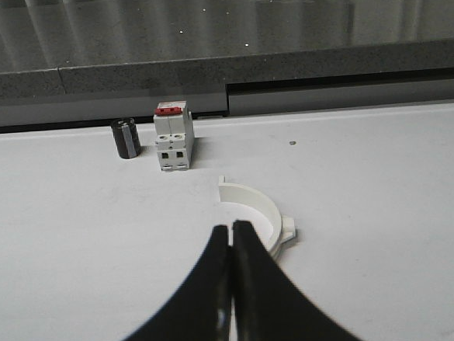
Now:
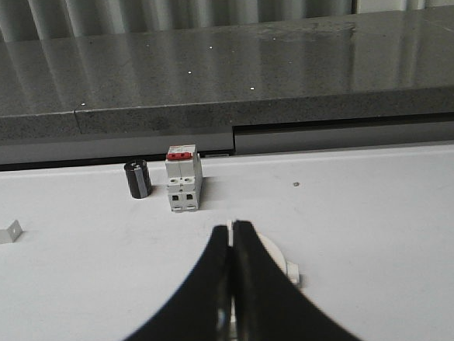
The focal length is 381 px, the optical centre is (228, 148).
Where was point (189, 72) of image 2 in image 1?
[181, 32]
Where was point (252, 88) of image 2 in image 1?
[247, 44]
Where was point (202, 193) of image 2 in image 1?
[194, 152]
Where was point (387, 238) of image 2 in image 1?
[388, 193]
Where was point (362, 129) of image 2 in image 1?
[362, 87]
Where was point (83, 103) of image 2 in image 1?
[67, 61]
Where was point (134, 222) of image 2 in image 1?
[122, 181]
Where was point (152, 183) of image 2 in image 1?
[141, 144]
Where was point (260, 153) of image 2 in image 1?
[255, 114]
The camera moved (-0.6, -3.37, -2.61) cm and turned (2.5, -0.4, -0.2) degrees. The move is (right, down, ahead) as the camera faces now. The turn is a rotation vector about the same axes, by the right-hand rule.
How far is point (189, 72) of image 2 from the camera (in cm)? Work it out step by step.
Same point in image 1: (181, 32)
Lens distortion: small
With the camera's turn undone = (181, 32) rotated by (-2.5, 0.4, 0.2) degrees = (185, 50)
Disparity in y = 50 - 72 = -22 px
Pixels from centre = 50 - 148 = -98 px
Depth = (focal length * move down - pixels from centre * move ahead) / disparity = (381 * (-3.37) - (-98) * (-2.61)) / (-22) = (-1283.97 - 255.78) / (-22) = -1539.75 / (-22) = 70.0 cm
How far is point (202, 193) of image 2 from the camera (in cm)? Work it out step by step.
Same point in image 1: (194, 152)
Lens distortion: small
With the camera's turn undone = (194, 152) rotated by (-2.5, 0.4, 0.2) degrees = (197, 169)
Disparity in y = 169 - 193 = -24 px
Pixels from centre = 169 - 148 = 21 px
Depth = (focal length * move down - pixels from centre * move ahead) / disparity = (381 * (-3.37) - 21 * (-2.61)) / (-24) = (-1283.97 - (-54.81)) / (-24) = -1229.16 / (-24) = 51.2 cm
